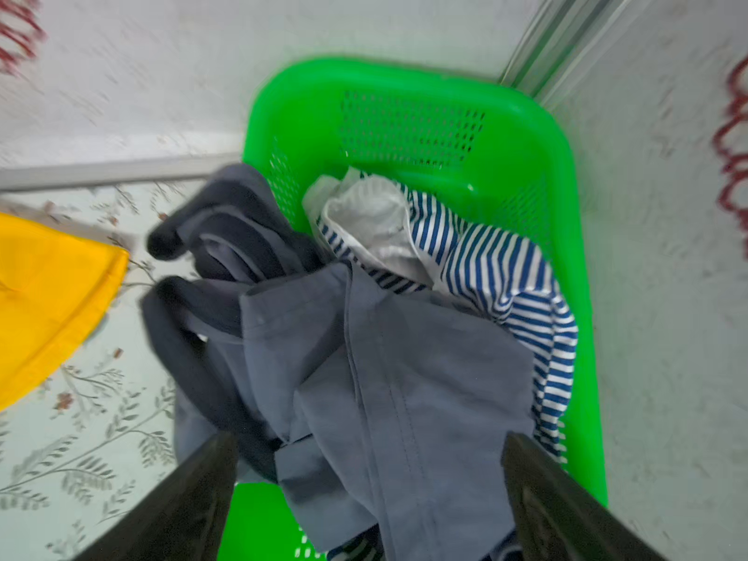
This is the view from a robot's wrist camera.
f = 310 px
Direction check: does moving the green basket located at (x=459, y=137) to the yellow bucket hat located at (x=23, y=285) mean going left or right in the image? Left.
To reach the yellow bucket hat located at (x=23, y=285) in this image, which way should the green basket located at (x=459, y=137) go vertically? Down.
